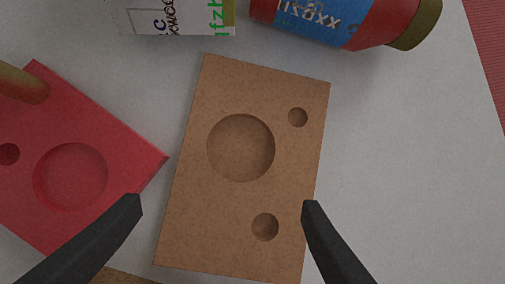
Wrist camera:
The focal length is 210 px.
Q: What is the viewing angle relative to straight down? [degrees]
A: 10
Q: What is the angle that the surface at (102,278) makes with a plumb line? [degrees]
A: 0
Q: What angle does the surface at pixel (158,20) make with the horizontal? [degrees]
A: 59
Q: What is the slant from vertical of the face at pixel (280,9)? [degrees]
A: 12
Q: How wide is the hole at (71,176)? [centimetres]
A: 4
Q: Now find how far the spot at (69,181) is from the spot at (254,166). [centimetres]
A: 10
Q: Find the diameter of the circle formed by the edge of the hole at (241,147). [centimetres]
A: 4
